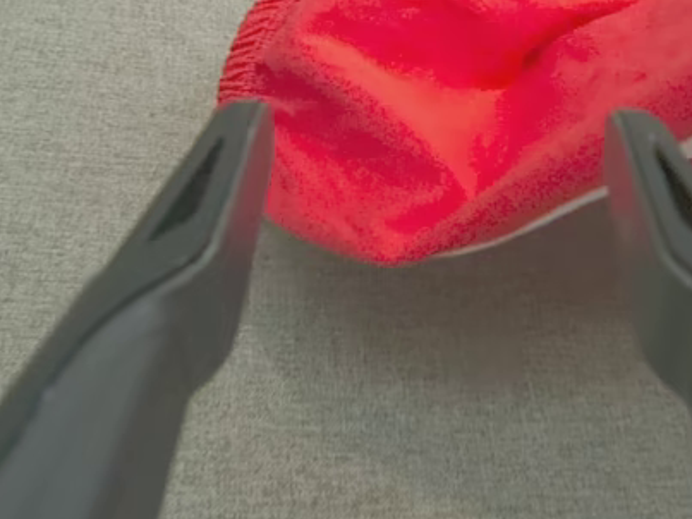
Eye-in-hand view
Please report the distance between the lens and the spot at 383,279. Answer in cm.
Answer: around 24.7 centimetres
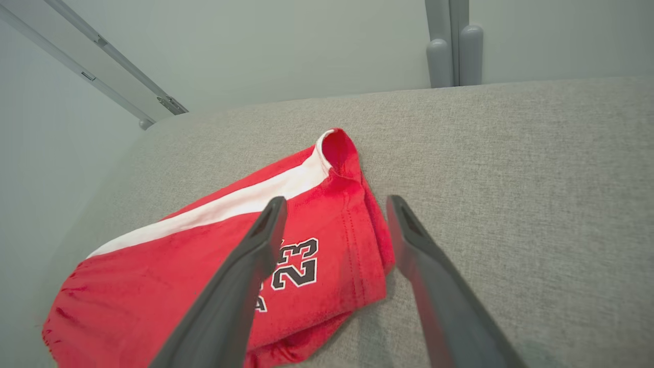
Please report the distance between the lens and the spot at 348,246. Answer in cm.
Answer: around 15.7 centimetres
